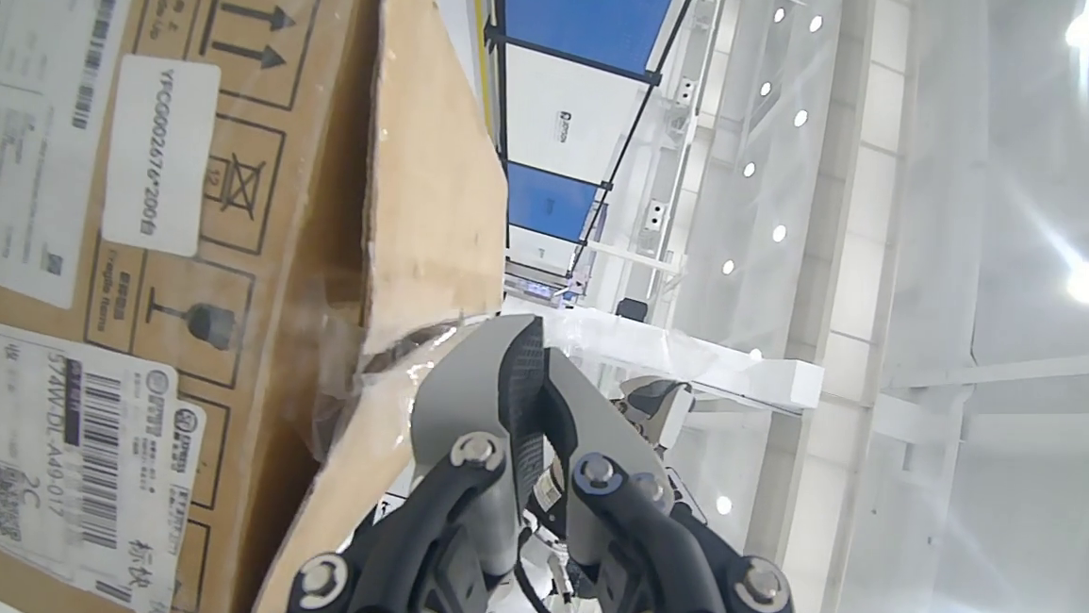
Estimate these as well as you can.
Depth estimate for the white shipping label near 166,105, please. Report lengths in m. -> 0.112
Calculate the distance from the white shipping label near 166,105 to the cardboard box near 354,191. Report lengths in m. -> 0.051
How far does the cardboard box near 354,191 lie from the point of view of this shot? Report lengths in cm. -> 13.5
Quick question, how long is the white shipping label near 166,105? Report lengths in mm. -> 50
